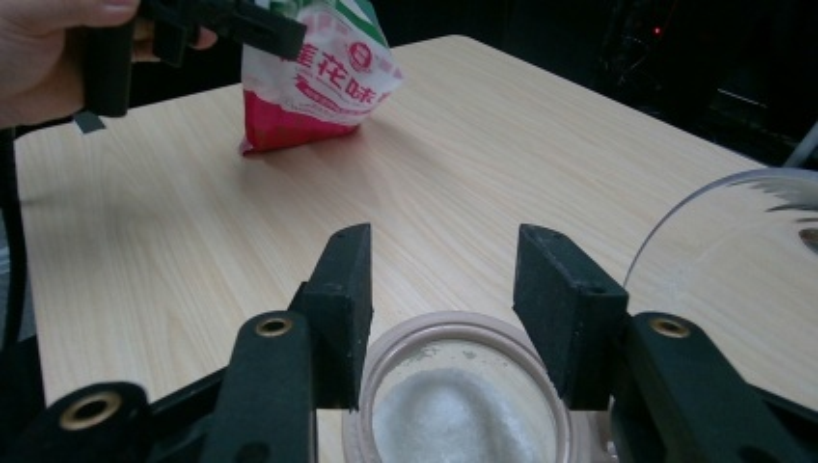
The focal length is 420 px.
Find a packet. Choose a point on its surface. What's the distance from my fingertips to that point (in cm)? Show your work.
Where the fingertips would meet: pixel (441, 255), depth: about 11.2 cm
Packet: pixel (313, 95), depth: about 32.2 cm
Forward = object depth - fingertip depth = 32.2 - 11.2 = 21.0 cm
Right of the fingertips: about -8.2 cm
Down from the fingertips: about -11.1 cm
Distance = sqrt(forward^2 + right^2 + down^2) = sqrt(21.0^2 + (-8.2)^2 + (-11.1)^2) = 25.1 cm
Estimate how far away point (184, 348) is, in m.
0.250
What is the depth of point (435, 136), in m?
0.441
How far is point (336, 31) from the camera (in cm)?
28.9
